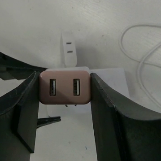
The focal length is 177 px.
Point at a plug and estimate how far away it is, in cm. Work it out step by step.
Location: (64, 87)
Edge pixels: (64, 70), (64, 104)
Size in the image = 104 − 70 = 34 px
Actual size ≈ 2.5 cm
Distance from the camera = focal length × actual size / size in the image = 177 × 2.5 / 34 = 13.0 cm
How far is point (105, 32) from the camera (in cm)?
29.3
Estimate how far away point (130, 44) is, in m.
0.275
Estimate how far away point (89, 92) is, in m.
0.131
